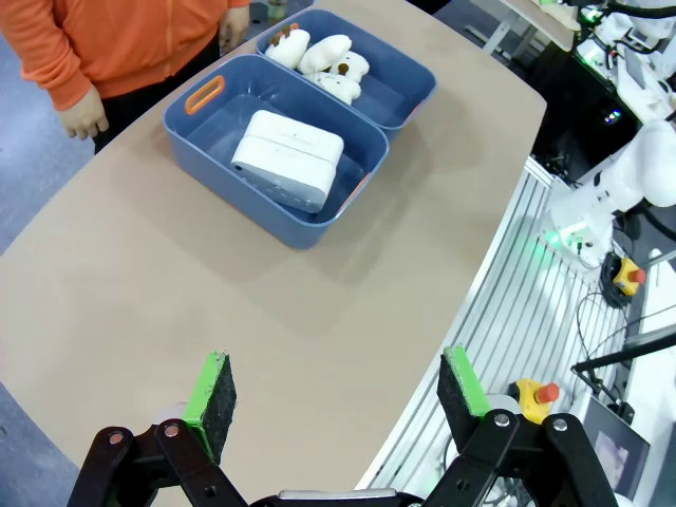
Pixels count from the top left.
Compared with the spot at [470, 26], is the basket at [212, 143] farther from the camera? nope
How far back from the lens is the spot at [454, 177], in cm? about 66.0 cm
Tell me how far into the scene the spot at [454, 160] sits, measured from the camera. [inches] about 26.6 in
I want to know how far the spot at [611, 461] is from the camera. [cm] about 63.9 cm
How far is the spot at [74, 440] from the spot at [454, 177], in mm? about 726 mm
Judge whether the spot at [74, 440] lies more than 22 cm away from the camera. yep
